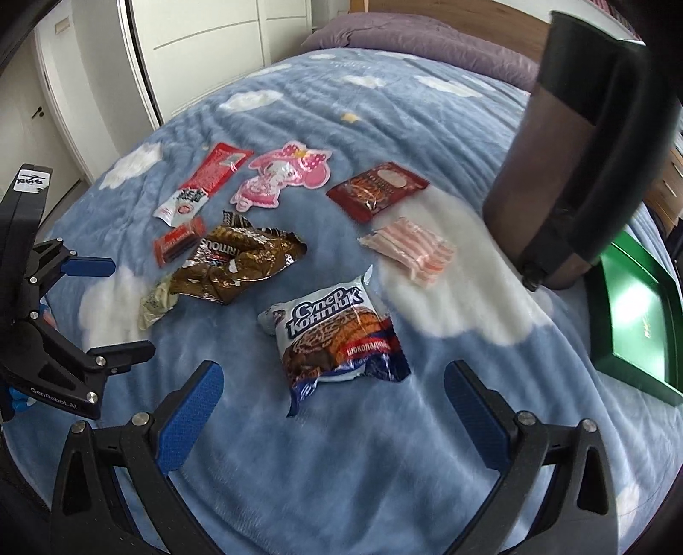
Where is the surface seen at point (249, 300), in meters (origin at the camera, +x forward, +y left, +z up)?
(0.196, 0.065, -0.011)

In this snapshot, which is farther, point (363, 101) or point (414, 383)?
point (363, 101)

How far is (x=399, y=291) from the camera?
0.189m

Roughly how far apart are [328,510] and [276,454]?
1.93 inches

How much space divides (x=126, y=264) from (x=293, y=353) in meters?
0.226

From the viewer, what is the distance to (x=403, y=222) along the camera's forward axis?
209 mm

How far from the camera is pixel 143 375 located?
16.6cm

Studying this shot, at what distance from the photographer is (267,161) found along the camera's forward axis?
273mm

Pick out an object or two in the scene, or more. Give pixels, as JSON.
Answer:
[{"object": "dark brown stand", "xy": [550, 171]}, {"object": "green tray", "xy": [631, 363]}]

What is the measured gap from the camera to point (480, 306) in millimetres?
174

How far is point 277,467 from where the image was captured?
0.130 m

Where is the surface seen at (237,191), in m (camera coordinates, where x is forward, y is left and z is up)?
(0.259, 0.104, 0.102)

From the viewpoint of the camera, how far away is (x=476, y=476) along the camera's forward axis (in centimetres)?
11.3

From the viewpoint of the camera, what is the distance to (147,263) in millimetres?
223

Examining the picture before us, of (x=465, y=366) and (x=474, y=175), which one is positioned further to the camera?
(x=474, y=175)

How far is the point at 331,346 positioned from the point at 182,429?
91 millimetres

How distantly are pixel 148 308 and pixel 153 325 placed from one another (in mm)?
16

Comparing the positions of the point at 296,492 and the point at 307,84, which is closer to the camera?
the point at 296,492
